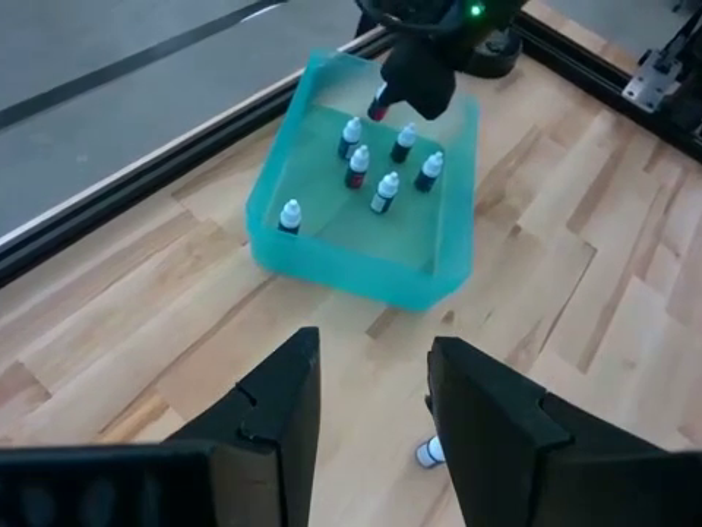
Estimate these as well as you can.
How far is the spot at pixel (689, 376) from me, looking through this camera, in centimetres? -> Roughly 41.8 cm
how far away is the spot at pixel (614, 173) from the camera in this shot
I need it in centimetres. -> Roughly 52.5 cm
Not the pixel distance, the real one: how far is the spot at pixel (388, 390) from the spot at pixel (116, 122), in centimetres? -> Roughly 143.1 cm
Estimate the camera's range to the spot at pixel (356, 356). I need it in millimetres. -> Roughly 364 mm
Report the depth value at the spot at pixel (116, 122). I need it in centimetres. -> Roughly 144.7 cm
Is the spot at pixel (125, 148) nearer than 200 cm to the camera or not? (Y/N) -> Y
